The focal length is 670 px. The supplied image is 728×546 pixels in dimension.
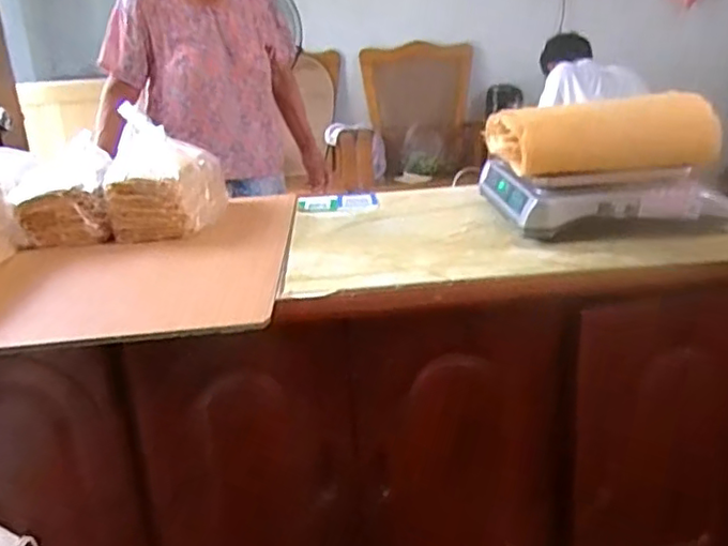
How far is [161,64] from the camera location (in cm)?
159.5

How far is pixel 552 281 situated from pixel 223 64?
41.37 inches

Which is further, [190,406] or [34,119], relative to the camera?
[34,119]

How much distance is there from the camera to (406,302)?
2.909ft

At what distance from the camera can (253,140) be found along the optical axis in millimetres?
1691

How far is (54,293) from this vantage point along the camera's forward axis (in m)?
0.903

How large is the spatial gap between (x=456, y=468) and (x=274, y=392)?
316mm

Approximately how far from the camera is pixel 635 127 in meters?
0.935

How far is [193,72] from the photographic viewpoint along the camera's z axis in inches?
62.14

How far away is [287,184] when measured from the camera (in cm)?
193.4

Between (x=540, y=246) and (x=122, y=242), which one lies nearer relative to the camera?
(x=540, y=246)

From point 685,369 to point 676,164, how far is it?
30.4cm

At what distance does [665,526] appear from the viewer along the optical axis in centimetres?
105.8

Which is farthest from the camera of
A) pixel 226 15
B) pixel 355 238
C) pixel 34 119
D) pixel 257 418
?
pixel 34 119

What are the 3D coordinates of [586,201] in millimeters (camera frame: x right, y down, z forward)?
(327, -105, 973)

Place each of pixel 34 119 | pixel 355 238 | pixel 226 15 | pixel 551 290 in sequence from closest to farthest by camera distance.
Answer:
pixel 551 290 < pixel 355 238 < pixel 226 15 < pixel 34 119

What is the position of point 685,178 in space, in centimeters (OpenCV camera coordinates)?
(47.0, -13.9, 96.5)

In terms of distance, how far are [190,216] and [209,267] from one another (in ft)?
0.590

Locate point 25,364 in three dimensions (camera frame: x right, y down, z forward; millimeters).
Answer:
(-502, 135, 999)

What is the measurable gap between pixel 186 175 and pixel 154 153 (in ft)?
0.344

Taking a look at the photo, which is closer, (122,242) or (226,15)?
(122,242)

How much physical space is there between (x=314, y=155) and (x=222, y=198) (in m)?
0.552

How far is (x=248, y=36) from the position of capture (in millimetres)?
1632
